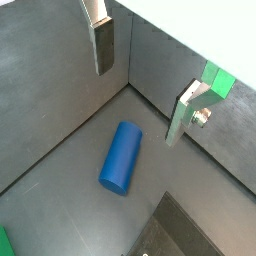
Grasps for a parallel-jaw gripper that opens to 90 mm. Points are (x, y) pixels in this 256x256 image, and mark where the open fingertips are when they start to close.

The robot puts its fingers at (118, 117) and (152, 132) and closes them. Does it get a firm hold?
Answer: No

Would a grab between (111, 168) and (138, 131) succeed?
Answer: No

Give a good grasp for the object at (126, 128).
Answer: [[105, 151], [140, 167]]

